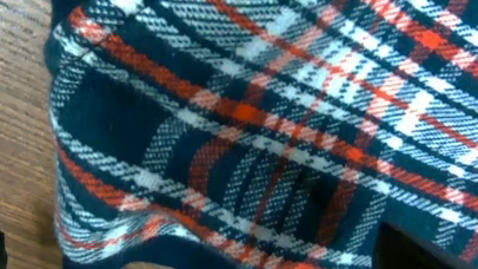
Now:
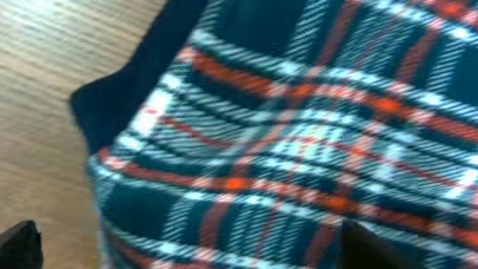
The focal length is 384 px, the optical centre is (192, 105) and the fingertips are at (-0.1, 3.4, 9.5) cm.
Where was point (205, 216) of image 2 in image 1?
[199, 154]
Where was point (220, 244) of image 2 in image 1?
[213, 195]
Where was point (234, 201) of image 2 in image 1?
[239, 140]
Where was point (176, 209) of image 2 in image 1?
[163, 132]
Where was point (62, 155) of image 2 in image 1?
[10, 57]
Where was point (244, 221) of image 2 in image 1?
[245, 170]
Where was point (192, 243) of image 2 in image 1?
[179, 181]
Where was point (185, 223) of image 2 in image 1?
[171, 156]
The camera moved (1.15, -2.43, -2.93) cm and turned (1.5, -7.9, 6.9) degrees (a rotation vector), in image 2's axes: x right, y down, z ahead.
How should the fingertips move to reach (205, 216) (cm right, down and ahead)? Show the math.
In image 1: (199, 154)
Lens distortion: small
With the camera's turn undone = (199, 154) rotated by (-1.5, 7.9, -6.9) degrees = (259, 161)
Parallax in y = 161 - 216 = -55 px
Pixels from centre = 161 - 105 = 56 px
Depth = (focal length * move down - pixels from centre * move ahead) / parallax = (384 * (-2.43) - 56 * (-2.93)) / (-55) = (-933.12 - (-164.08)) / (-55) = -769.04 / (-55) = 14.0 cm
Right of the camera = (x - centre x) * depth / focal length = (205 - 192) * 14.0 / 384 = 0.5 cm
Down from the camera = (y - centre y) * depth / focal length = (216 - 105) * 14.0 / 384 = 4.0 cm
From the fingertips = (right, down, depth) - fingertips = (0.5, 4.0, 14.0) - (-0.1, 3.4, 9.5) = (0.6, 0.6, 4.5) cm
Between the fingers? no
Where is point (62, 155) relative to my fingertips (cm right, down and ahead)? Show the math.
In image 1: (10, 57)
Lens distortion: small
With the camera's turn undone = (10, 57) rotated by (-1.5, 7.9, -6.9) degrees = (68, 87)
Parallax in y = 87 - 155 = -68 px
Pixels from centre = 87 - 105 = -18 px
Depth = (focal length * move down - pixels from centre * move ahead) / parallax = (384 * (-2.43) - (-18) * (-2.93)) / (-68) = (-933.12 - 52.74) / (-68) = -985.86 / (-68) = 14.5 cm
Right of the camera = (x - centre x) * depth / focal length = (62 - 192) * 14.5 / 384 = -4.9 cm
Down from the camera = (y - centre y) * depth / focal length = (155 - 105) * 14.5 / 384 = 1.9 cm
From the fingertips = (right, down, depth) - fingertips = (-4.9, 1.9, 14.5) - (-0.1, 3.4, 9.5) = (-4.8, -1.5, 5.0) cm
Between the fingers? no
